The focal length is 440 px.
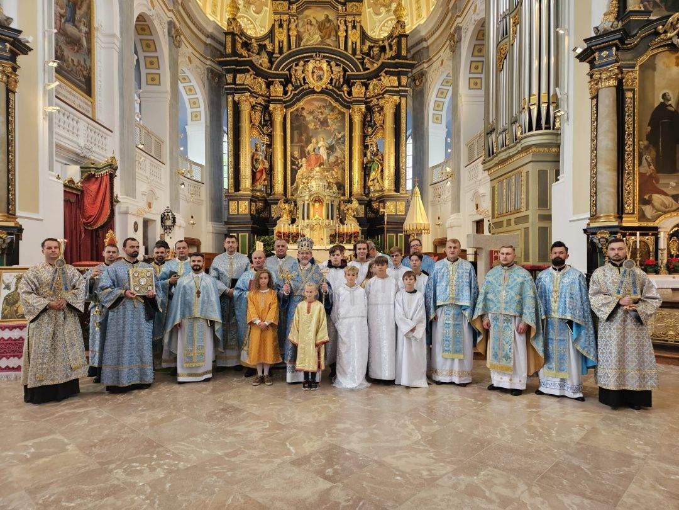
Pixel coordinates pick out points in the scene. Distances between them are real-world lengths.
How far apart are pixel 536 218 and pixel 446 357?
19.3 feet

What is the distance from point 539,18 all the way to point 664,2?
2.73 m

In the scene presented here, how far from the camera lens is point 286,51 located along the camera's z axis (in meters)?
21.0

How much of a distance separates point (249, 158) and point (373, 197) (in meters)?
5.82

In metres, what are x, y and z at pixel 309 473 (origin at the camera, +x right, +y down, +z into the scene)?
(-0.22, 1.58, 3.20)

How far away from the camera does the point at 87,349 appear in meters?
6.95

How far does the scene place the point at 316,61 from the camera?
67.2ft

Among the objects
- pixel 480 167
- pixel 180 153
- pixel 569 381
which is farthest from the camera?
pixel 180 153

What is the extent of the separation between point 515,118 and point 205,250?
13.6 meters

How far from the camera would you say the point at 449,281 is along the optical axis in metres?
5.75

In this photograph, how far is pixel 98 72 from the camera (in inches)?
446

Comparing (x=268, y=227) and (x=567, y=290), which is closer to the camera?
(x=567, y=290)

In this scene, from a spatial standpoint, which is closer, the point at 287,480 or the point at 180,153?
the point at 287,480

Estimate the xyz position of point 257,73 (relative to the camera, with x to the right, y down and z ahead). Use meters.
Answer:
(-3.75, -8.29, 20.23)

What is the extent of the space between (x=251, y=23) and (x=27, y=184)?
17375 mm

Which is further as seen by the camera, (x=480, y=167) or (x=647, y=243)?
(x=480, y=167)

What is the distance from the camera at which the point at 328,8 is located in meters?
21.1

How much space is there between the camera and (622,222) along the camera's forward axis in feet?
25.4

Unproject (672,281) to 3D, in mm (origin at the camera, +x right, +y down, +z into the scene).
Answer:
(5010, 402, 6660)

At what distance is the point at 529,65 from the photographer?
405 inches

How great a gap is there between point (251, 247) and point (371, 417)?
1562 cm

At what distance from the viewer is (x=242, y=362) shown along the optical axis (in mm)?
5844

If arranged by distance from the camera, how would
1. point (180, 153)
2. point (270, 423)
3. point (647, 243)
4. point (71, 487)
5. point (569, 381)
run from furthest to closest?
point (180, 153), point (647, 243), point (569, 381), point (270, 423), point (71, 487)
